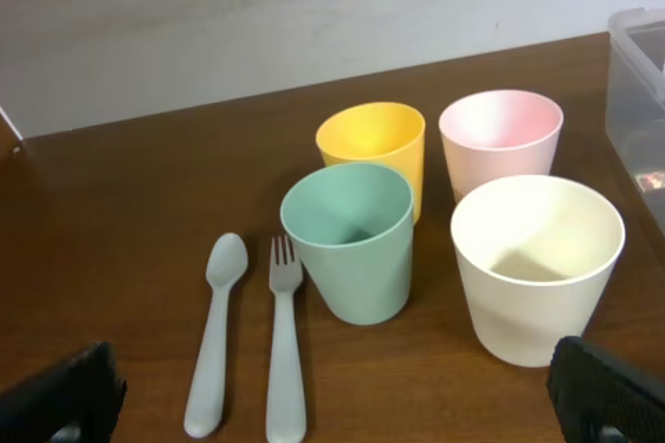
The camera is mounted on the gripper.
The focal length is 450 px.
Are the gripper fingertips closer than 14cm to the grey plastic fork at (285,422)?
nope
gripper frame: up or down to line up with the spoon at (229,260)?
To aim directly at the spoon at (229,260), the end effector must shift, in its own frame, down.
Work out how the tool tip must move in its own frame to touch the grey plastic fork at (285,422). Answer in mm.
Move the gripper 29mm left, 142mm down and 96mm forward.
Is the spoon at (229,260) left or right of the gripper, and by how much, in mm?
Roughly 87mm left.
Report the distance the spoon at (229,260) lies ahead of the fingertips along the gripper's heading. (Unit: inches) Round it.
Around 9in forward.
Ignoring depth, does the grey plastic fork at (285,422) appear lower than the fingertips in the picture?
Yep.
